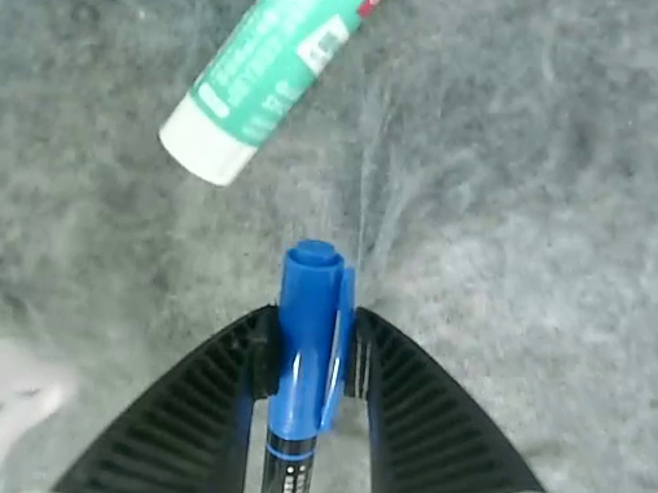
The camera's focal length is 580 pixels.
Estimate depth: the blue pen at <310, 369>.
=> About 128 millimetres
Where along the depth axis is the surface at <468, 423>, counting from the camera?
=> About 96 millimetres
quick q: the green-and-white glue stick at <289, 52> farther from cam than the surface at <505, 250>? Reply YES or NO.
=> NO
